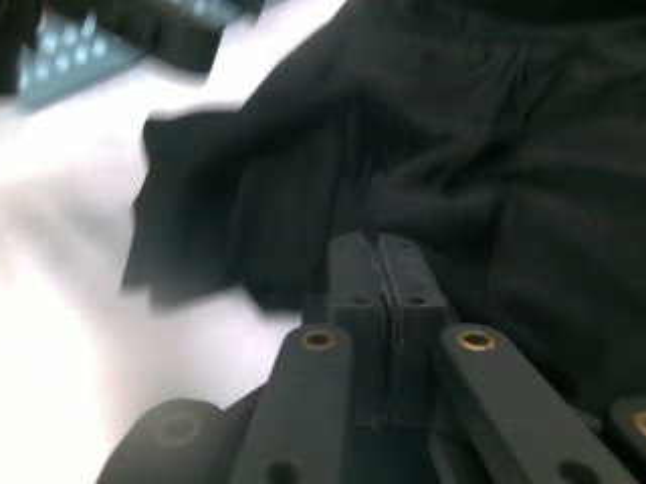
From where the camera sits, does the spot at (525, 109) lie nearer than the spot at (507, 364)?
No
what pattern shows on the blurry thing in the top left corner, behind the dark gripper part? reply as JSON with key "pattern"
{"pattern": "rows of pale dots"}
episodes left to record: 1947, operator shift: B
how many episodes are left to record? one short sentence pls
There are 1947 episodes left to record.
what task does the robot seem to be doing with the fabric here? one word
folding
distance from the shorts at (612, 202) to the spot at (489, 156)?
5.9 cm
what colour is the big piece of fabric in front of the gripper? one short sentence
The fabric is black.
